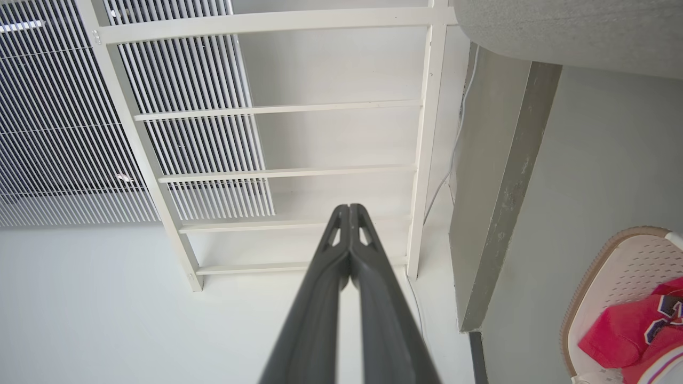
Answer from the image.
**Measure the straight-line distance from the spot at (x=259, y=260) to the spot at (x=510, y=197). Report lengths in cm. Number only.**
90.8

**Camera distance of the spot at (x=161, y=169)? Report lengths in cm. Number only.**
83.7

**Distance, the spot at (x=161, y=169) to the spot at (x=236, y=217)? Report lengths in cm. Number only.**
29.4

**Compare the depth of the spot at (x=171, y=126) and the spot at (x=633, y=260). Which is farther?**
spot at (x=171, y=126)

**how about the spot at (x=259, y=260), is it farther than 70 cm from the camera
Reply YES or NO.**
YES.

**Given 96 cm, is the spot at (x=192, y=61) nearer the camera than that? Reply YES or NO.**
YES.

